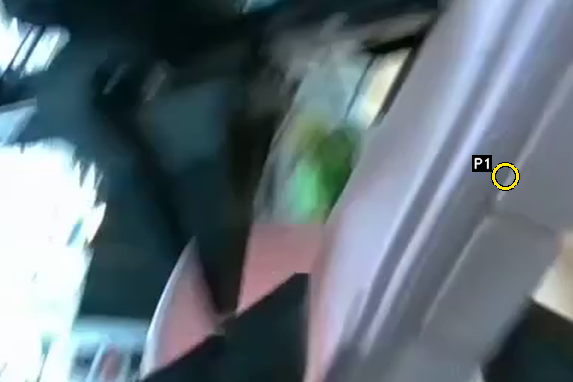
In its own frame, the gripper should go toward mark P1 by 0.014 m to the right and 0.035 m up.
